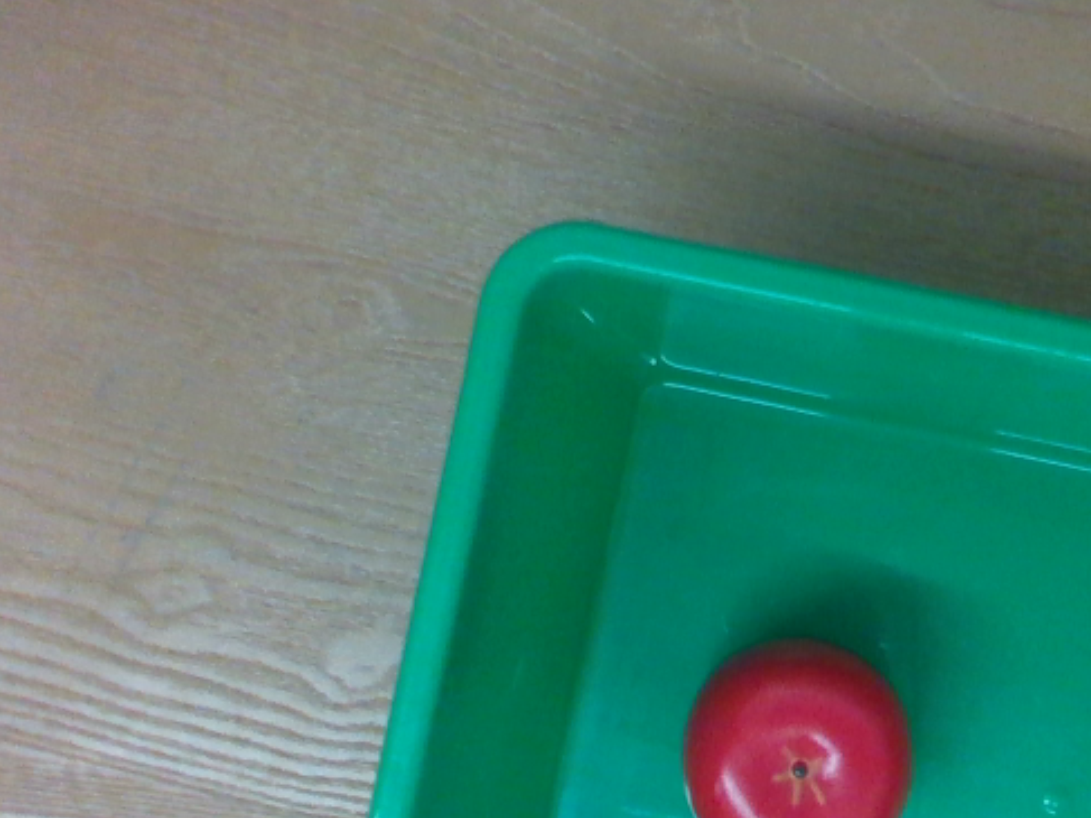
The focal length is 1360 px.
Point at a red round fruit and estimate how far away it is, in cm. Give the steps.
Location: (796, 738)
Edges: (684, 760), (910, 760)
Apparent size = 910 - 684 = 226 px
True size ≈ 7.1 cm
Distance = focal length · true size / apparent size = 1360 · 7.1 / 226 = 42.7 cm
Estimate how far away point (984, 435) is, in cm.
47.4
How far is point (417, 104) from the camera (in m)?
0.490
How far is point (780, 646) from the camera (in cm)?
44.2
